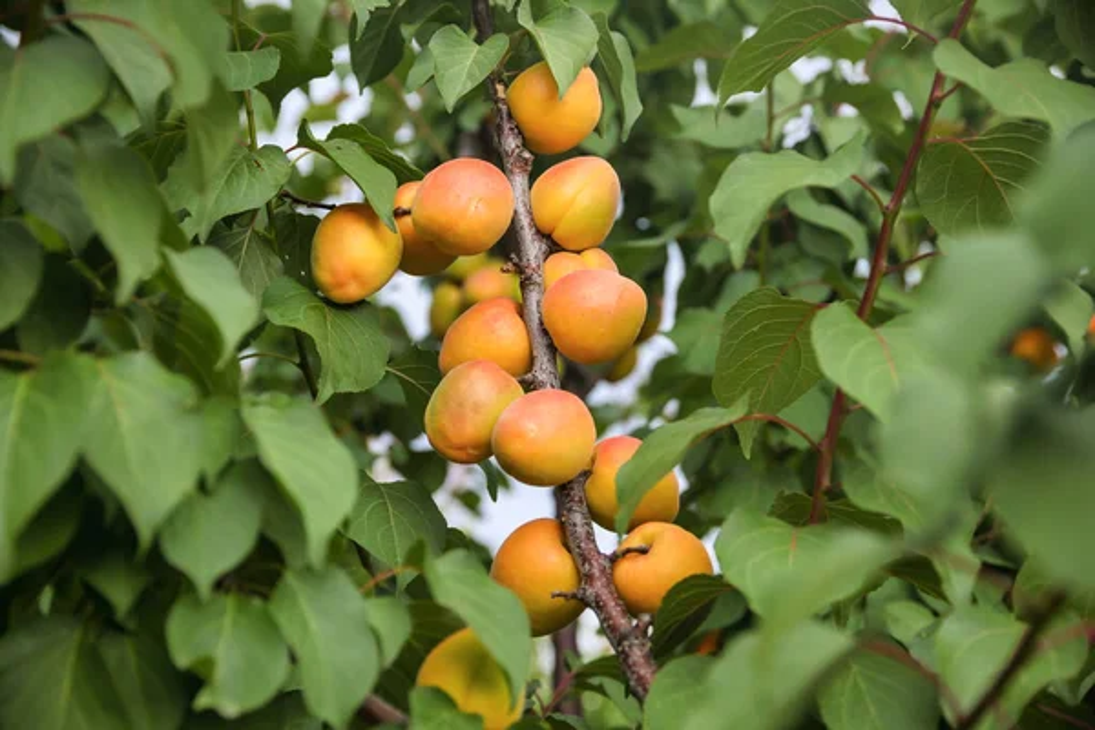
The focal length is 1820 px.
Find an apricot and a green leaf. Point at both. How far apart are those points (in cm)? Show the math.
Apricot: at (539, 573), depth ≈ 82.8 cm
Green leaf: at (145, 438), depth ≈ 62.9 cm
Offset in the image plane ≈ 15.2 cm
Depth offset = 82.8 − 62.9 = 19.9 cm
Distance = √(offset in the image plane² + depth offset²) = √(15.2² + 19.9²) = 25.0 cm
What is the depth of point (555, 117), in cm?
91.3
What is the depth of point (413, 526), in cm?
88.6
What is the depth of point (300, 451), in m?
0.66
